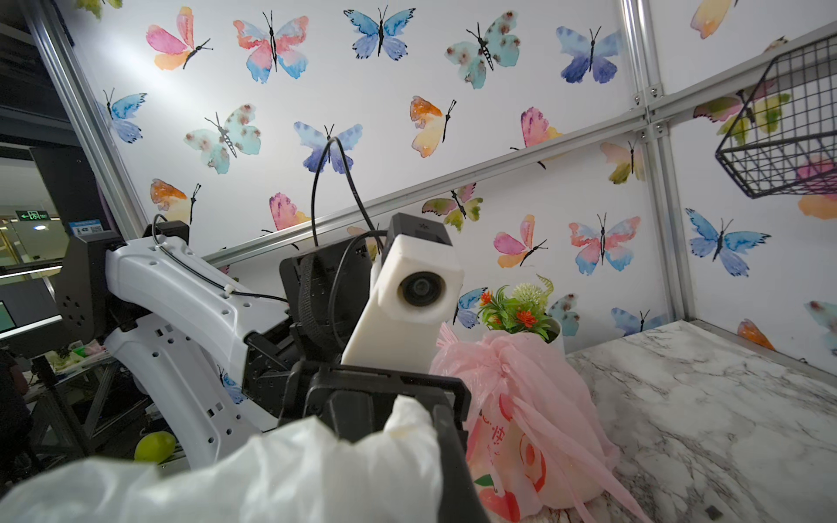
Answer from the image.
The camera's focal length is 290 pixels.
how far left or right do the fingers have to go to be in line with the pink apple-print bag at pixel (x=521, y=407)
In metres, please. Roughly is fine.
Answer:
right: 0.11
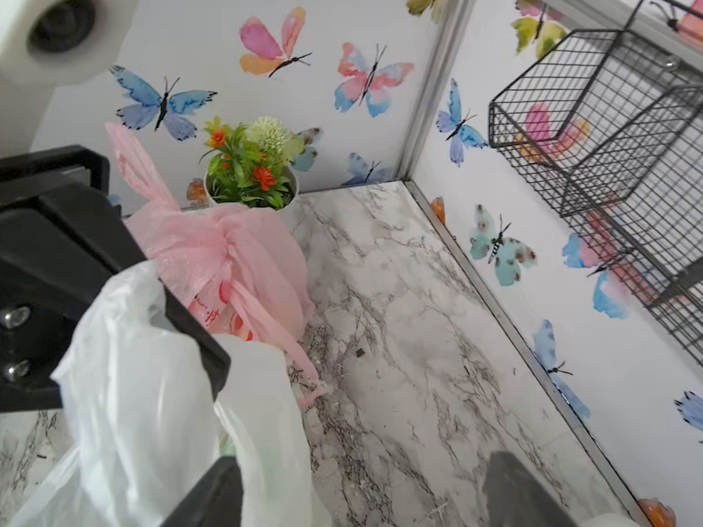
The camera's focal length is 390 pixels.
how far left or right do the fingers have to go to be in line with the pink bag at pixel (x=230, y=268)
In metres, please. Roughly is fine.
Answer:
left: 0.14
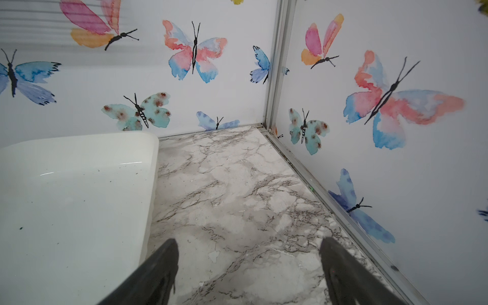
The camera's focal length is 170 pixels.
how far left or right do the fingers have to go to be in line with the white tray at pixel (x=79, y=148)
In metres, please. Roughly is fine.
Answer:
left: 0.32
